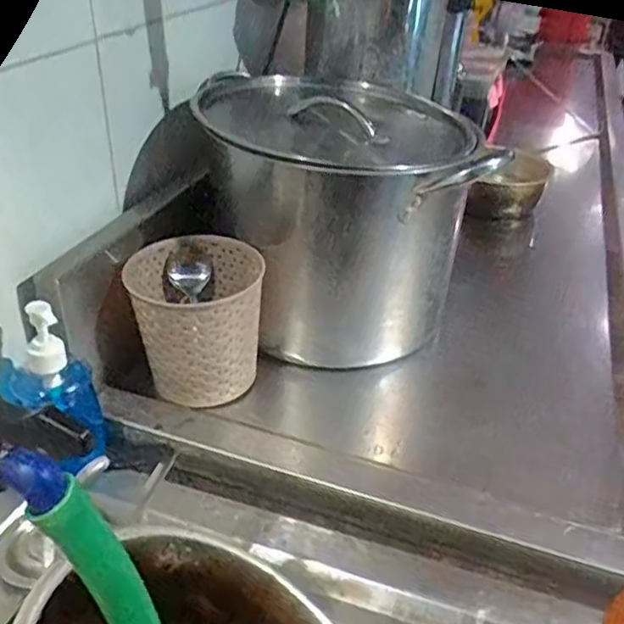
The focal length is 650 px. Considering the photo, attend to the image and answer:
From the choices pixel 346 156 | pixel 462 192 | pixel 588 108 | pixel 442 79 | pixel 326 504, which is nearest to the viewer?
pixel 326 504

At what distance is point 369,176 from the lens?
620mm

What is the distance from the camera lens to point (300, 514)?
62.0cm

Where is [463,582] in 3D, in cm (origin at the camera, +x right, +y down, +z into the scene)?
(12.6, 22.5, 54.3)

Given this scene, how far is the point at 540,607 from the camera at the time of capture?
0.53 m

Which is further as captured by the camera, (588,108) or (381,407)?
(588,108)

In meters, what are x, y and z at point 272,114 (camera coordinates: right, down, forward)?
(-0.048, -0.241, 0.797)

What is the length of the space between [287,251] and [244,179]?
0.289ft

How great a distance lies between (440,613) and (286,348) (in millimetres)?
332

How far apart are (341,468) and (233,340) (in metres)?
0.16

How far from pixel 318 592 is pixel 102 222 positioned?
0.42 meters

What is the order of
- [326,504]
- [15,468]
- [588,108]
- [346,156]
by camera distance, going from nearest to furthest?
1. [15,468]
2. [326,504]
3. [346,156]
4. [588,108]

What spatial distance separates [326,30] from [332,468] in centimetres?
59.4

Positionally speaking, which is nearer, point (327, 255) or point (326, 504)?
point (326, 504)

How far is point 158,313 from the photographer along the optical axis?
24.31 inches

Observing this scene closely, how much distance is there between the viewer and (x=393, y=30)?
84.0cm

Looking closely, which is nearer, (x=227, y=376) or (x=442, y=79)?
(x=227, y=376)

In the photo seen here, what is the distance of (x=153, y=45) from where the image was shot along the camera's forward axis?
70.0cm

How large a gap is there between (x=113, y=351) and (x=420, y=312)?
1.147 feet

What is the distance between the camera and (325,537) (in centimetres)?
56.8

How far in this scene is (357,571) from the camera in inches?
21.32

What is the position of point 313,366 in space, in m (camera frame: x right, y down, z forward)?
(0.001, 0.063, 0.756)

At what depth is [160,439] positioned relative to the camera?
633 millimetres
